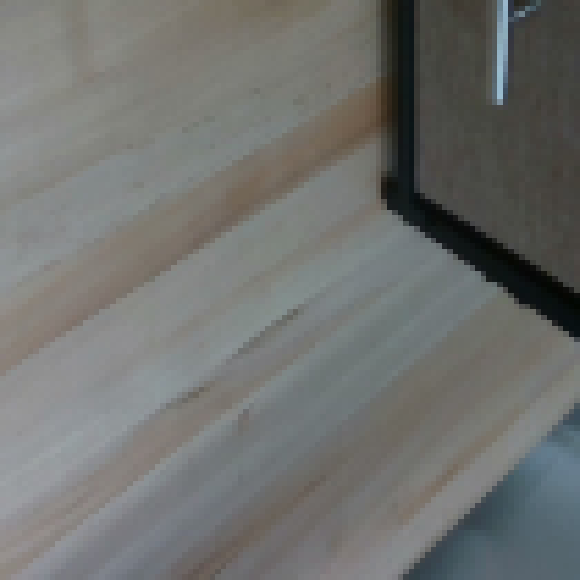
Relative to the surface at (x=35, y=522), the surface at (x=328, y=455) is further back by 0.147 m.
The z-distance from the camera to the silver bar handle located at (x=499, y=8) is 0.418 m.
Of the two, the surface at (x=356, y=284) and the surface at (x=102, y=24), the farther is the surface at (x=356, y=284).
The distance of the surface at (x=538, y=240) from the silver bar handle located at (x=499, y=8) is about 0.111 m.
